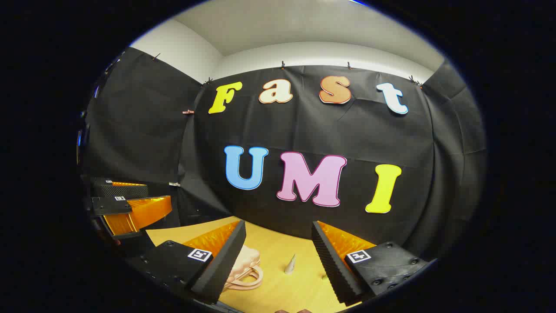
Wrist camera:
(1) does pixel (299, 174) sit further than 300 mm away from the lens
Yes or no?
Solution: Yes
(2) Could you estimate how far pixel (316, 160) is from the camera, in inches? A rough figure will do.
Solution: Approx. 28 in
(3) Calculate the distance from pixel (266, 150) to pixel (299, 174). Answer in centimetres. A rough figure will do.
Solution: Approx. 25 cm
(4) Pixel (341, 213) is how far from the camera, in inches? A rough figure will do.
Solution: Approx. 25 in
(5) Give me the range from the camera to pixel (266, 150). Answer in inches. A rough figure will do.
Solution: Approx. 32 in
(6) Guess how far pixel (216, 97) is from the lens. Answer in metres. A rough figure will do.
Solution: Approx. 0.98 m
